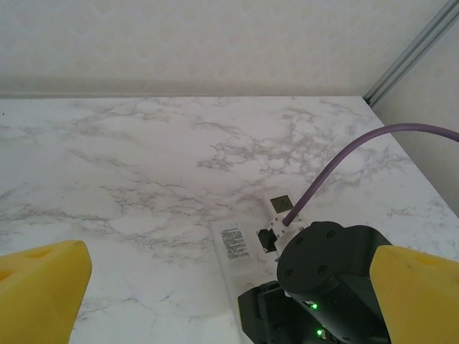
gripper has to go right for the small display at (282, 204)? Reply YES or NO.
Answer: YES
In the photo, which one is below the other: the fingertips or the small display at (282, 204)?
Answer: the fingertips
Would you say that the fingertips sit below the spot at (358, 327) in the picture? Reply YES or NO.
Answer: NO
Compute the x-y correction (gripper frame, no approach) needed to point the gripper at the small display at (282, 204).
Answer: right by 8.4 cm, then down by 20.7 cm
